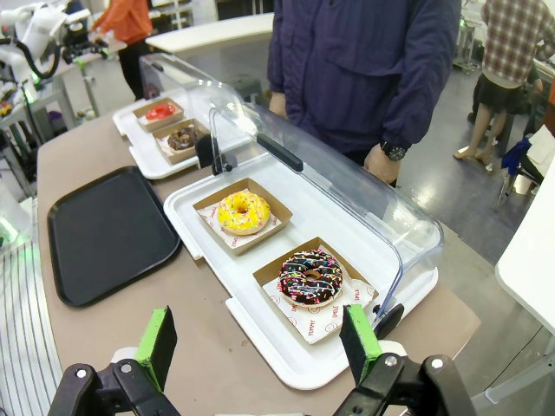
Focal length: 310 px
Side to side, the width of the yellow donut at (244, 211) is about 4 inches.
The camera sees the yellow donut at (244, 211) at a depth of 22 inches.
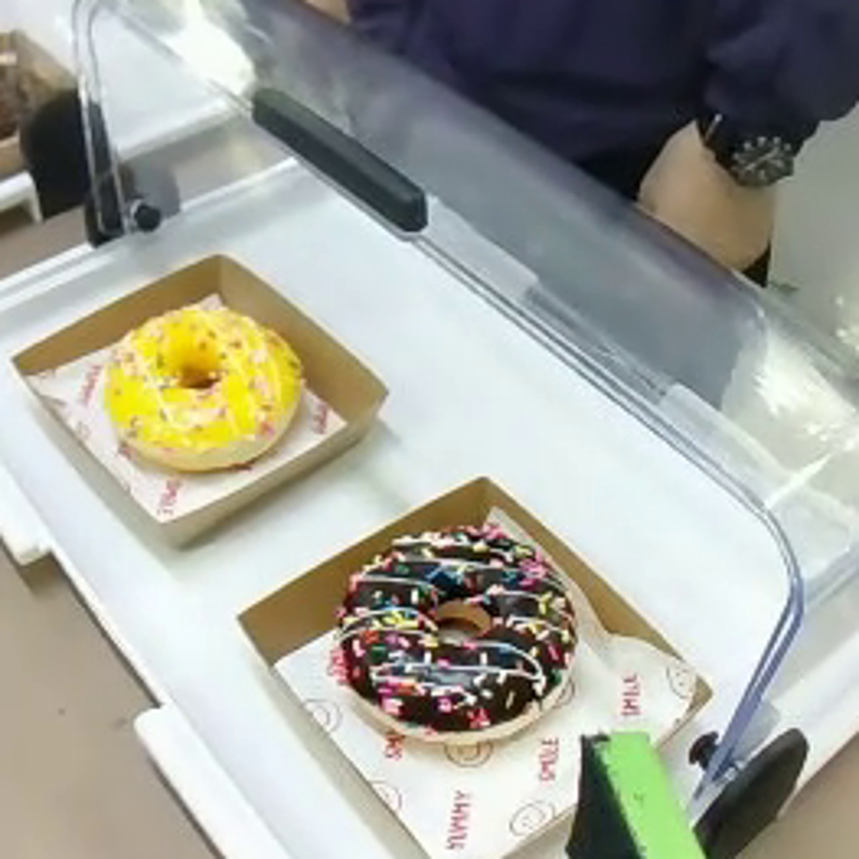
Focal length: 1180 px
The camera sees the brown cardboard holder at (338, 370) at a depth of 22 inches.
